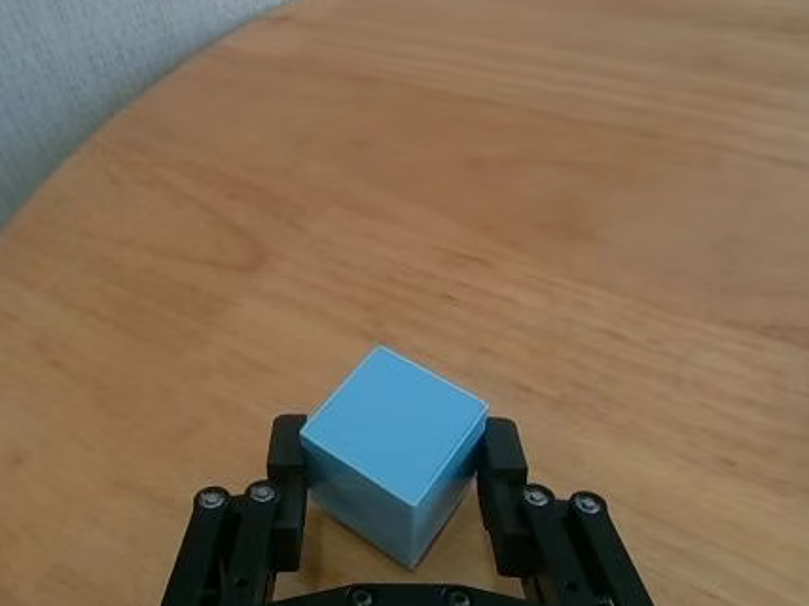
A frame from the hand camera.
the blue cube how wide
Reply in plain English.
3.7 cm or so.
